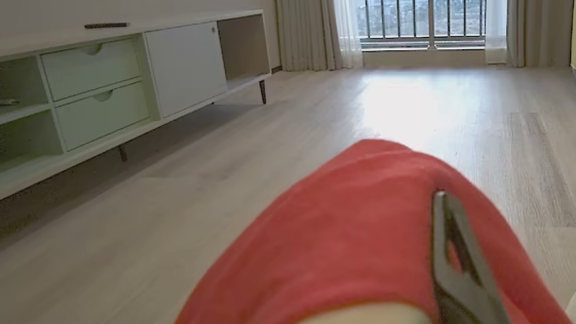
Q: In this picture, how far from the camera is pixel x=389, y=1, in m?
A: ~3.575 m
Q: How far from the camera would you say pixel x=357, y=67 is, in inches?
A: ~143.1 in
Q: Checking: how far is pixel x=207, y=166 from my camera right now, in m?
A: ~1.973 m
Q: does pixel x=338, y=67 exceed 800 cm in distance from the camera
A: No
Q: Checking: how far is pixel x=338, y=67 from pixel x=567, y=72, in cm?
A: ~156.2 cm
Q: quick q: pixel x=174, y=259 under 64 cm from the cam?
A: No
